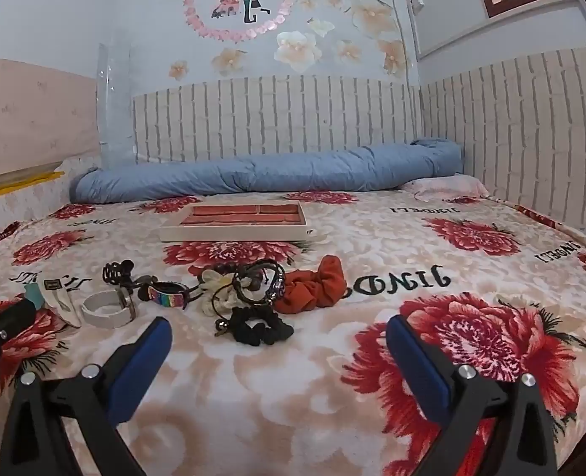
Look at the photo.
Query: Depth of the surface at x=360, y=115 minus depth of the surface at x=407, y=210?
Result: ~64.1cm.
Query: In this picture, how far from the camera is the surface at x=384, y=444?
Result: ~12.7cm.
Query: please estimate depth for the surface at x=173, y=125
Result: ~133.7cm.
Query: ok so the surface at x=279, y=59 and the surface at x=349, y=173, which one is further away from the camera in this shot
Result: The surface at x=279, y=59.
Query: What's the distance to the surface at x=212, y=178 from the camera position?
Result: ~104.6cm.
